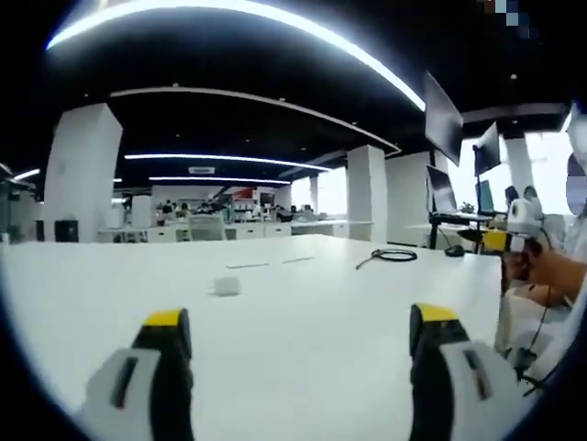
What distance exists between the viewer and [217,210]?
590.6 cm

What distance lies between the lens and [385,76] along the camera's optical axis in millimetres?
1757

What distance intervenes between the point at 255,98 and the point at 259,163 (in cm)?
328.1

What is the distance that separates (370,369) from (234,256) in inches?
24.44

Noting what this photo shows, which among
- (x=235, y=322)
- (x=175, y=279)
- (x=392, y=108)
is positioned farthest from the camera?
(x=392, y=108)

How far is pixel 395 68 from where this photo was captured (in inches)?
68.79

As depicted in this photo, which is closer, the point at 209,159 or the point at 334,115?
the point at 334,115

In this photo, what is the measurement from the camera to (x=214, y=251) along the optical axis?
2.531ft

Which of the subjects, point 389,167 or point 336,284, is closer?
point 336,284

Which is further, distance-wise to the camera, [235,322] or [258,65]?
[258,65]

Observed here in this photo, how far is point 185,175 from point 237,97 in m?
3.86

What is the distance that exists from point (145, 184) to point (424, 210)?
8.40 metres

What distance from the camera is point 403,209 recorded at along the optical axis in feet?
15.91

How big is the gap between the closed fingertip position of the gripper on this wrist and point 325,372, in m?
0.11

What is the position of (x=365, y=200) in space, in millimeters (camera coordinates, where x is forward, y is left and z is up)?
(4590, -1697, 472)

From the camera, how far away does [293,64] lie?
1.98 m

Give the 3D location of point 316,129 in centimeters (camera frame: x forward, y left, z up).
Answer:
(395.3, -43.6, 201.1)

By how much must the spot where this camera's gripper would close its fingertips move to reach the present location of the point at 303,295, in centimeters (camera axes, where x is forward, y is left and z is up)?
(22.9, -1.4, -9.5)

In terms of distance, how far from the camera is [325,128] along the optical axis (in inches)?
153.90

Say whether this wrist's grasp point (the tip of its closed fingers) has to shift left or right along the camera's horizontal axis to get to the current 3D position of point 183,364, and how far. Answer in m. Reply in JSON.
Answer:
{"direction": "left", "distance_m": 0.045}

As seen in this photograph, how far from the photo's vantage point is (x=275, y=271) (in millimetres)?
515

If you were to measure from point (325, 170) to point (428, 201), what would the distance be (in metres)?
5.66

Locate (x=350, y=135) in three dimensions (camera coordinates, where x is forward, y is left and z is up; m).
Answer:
(4.231, -1.293, 2.029)

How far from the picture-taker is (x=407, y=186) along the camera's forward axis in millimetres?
4735

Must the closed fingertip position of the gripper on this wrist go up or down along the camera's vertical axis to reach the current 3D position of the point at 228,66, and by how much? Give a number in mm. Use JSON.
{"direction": "up", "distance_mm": 2067}

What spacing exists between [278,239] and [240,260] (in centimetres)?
58.8

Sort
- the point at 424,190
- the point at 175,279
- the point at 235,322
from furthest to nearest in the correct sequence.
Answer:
the point at 424,190 → the point at 175,279 → the point at 235,322
